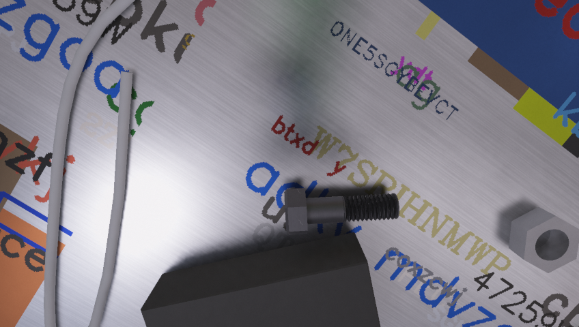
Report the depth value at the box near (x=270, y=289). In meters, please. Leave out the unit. 0.216
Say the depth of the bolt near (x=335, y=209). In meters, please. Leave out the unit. 0.230
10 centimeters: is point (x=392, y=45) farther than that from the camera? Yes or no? Yes.
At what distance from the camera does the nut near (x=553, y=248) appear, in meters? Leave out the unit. 0.249
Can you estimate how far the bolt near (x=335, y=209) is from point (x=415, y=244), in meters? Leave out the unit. 0.066
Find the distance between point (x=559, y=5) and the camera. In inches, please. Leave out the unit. 8.9
